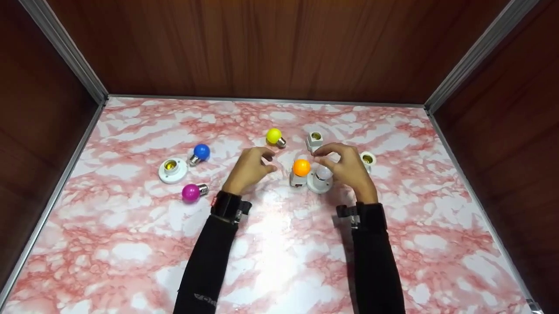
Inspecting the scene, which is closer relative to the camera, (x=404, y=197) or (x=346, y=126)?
(x=404, y=197)

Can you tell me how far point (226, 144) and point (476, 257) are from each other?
71.7 centimetres

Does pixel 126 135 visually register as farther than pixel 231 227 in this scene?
Yes

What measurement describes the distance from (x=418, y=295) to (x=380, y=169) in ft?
1.07

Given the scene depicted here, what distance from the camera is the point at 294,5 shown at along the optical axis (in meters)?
0.59

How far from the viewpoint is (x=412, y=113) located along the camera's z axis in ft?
2.73

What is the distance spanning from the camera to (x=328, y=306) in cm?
48.8

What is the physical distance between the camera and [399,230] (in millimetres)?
588

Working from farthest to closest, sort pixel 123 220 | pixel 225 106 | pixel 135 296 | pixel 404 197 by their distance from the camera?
pixel 225 106, pixel 404 197, pixel 123 220, pixel 135 296

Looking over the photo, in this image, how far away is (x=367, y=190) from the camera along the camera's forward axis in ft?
1.61

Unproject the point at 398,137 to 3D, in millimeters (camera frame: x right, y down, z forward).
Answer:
(410, -73, 765)

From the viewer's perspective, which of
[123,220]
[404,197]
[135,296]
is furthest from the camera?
[404,197]

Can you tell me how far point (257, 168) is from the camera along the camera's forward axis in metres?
0.52

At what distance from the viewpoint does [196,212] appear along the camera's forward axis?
0.57m

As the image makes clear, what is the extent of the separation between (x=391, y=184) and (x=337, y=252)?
10.54 inches

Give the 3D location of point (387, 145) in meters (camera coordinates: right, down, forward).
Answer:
(0.362, -0.045, 0.743)

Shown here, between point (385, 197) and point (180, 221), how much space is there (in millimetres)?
542

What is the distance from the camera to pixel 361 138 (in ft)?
2.45

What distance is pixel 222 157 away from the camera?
665mm

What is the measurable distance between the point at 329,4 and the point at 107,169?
730 mm

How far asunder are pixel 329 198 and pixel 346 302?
0.782 feet

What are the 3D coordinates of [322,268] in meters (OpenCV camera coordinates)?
(0.109, 0.251, 0.526)

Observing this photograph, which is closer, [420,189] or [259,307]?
[259,307]
